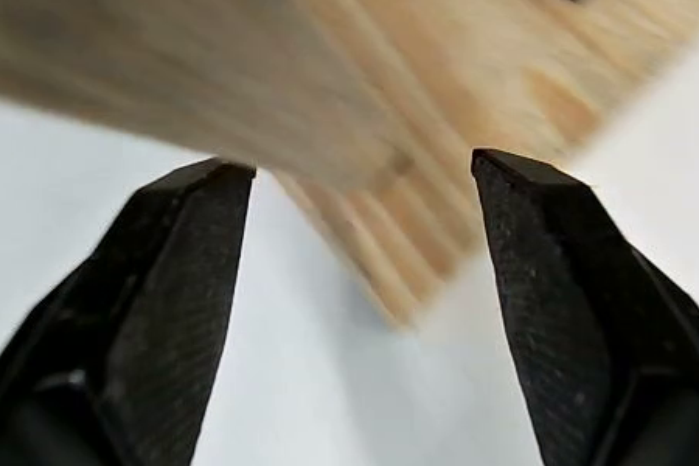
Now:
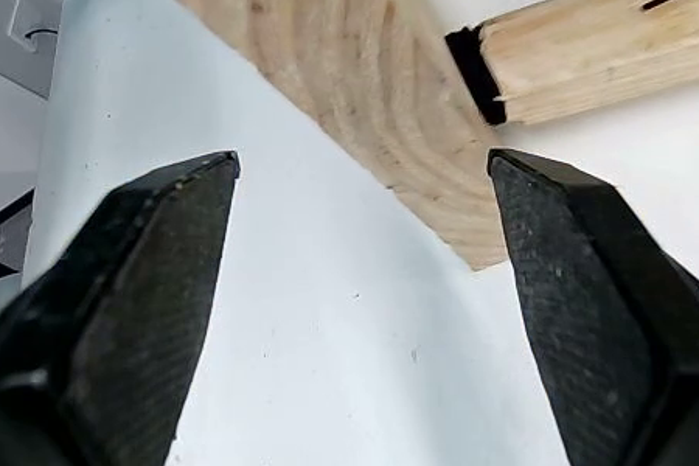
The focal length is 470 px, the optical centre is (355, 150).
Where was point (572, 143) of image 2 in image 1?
[267, 185]
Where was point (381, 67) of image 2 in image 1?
moved
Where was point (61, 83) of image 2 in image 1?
out of view
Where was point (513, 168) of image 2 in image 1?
on the gripper
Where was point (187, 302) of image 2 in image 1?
on the gripper
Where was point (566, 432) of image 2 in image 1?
on the gripper
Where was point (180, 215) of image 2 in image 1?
on the gripper
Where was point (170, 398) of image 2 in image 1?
on the gripper
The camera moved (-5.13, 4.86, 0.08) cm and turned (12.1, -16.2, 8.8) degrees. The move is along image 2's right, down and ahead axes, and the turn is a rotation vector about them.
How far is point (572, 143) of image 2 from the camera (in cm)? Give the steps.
Match in image 1: (267, 185)
Lens distortion: small
Without the rotation = (267, 185) rotated by (-12.1, 16.2, -8.8) degrees = (415, 291)
Parallax in x = 415 - 572 = -157 px
Pixels from centre = 415 - 355 = 60 px
Depth = (focal length * move right - pixels from centre * move ahead) / parallax = (470 * (-5.13) - 60 * 0.08) / (-157) = (-2411.1 - 4.8) / (-157) = -2415.9 / (-157) = 15.4 cm
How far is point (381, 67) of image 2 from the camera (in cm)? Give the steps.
Match in image 1: it moved, so can't triangulate
Depth: about 9.4 cm
